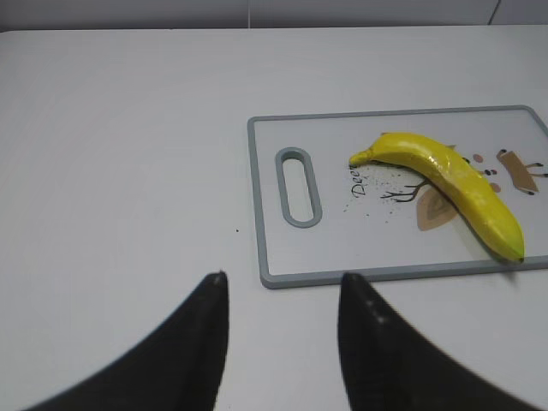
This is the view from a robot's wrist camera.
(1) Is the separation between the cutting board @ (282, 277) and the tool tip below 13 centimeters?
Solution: no
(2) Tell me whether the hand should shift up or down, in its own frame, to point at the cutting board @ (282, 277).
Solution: down
